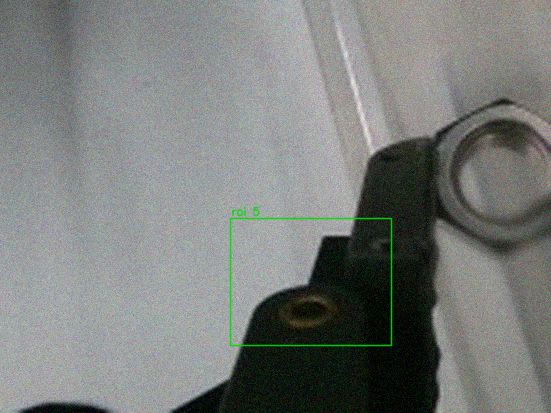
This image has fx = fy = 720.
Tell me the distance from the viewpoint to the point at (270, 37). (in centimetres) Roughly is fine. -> 26 cm
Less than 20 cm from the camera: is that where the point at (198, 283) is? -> No
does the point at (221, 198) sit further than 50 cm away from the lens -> No
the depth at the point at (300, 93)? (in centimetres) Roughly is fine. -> 26 cm
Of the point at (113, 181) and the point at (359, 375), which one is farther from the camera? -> The point at (113, 181)
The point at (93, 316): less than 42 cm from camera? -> Yes
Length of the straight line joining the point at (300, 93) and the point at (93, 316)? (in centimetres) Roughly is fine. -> 10 cm
